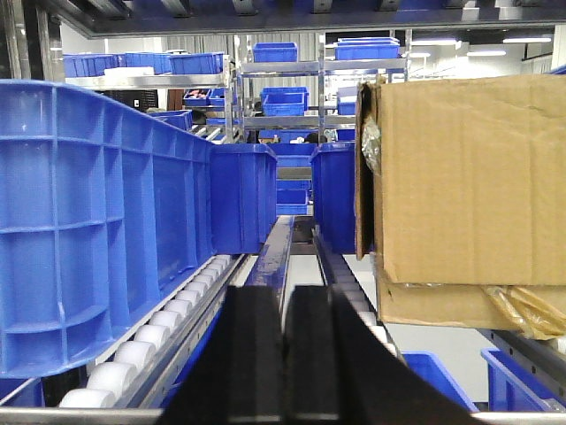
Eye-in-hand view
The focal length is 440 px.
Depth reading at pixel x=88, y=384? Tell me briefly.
Depth: 287 millimeters.

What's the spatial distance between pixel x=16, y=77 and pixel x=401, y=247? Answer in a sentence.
It comes to 870 millimeters.

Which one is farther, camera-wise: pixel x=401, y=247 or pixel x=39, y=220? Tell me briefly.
Pixel x=401, y=247, I'd say.

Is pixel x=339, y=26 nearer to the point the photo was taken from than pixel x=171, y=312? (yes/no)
no

